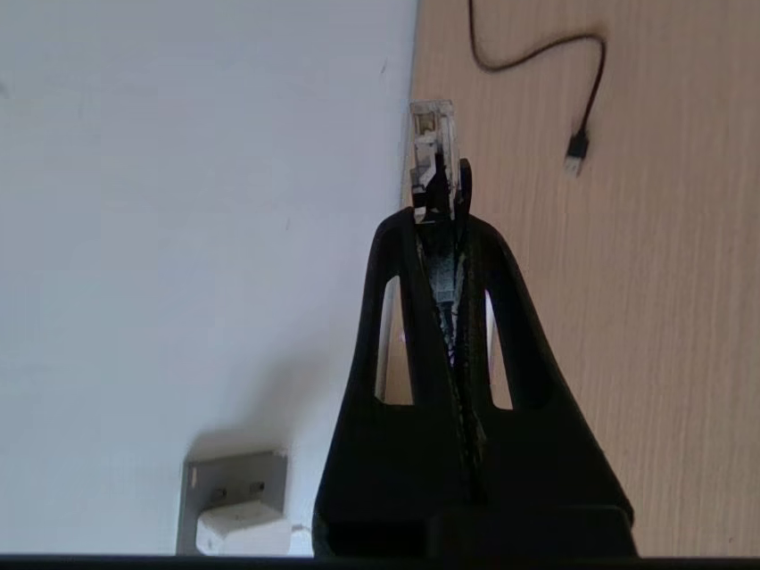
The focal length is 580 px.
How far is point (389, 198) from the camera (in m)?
0.550
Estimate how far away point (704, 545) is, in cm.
32.8
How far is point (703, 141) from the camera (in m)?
0.351
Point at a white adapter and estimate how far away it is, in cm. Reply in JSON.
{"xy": [243, 527], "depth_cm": 41.3}
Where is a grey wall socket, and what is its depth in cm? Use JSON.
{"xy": [230, 476], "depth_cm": 44.7}
